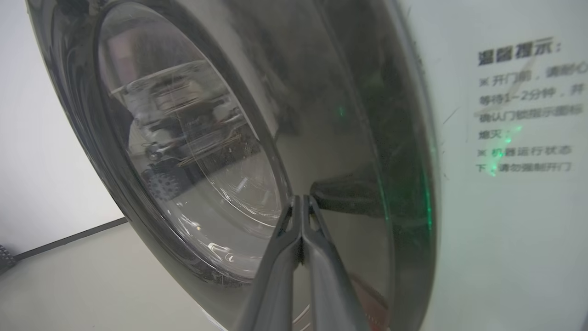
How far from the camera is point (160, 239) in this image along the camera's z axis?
1.116ft

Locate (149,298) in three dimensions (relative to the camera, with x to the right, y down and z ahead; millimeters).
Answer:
(-498, 458, 756)

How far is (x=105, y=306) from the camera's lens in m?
0.77

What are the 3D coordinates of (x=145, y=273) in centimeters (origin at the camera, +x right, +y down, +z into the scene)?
(-59.1, 43.1, 87.9)

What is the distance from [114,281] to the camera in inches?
35.02

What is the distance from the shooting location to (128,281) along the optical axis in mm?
864

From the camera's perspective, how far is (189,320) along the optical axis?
0.64 metres

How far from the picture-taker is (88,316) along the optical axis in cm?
75.1

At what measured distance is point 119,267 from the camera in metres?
0.94

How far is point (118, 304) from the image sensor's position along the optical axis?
0.77 metres

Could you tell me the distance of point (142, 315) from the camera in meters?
0.70
